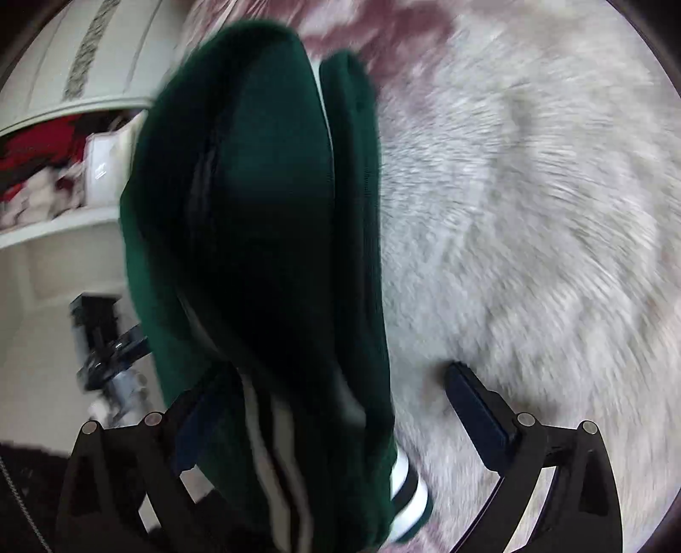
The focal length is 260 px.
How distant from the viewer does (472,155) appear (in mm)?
86

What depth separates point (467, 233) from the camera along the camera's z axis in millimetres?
95

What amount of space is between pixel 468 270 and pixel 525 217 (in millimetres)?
32

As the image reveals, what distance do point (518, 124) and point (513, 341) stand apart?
0.085 metres

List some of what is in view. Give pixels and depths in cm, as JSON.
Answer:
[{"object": "blanket", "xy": [532, 213], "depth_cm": 7.2}]

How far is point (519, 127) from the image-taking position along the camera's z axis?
6.7 centimetres

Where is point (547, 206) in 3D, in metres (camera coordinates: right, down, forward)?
(0.073, -0.028, 0.067)

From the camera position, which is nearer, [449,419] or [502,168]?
[502,168]

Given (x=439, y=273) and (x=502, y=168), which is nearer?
(x=502, y=168)

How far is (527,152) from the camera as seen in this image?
6.8 cm

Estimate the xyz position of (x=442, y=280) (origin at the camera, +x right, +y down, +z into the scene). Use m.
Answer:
(0.045, -0.003, 0.106)

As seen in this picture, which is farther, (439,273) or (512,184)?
(439,273)

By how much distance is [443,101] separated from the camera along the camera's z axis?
0.088 metres

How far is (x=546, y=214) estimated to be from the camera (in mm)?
68

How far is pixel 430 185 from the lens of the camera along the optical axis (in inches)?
4.04

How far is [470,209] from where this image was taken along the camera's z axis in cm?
9.2

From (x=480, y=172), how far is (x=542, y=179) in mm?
27

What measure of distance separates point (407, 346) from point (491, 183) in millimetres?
84
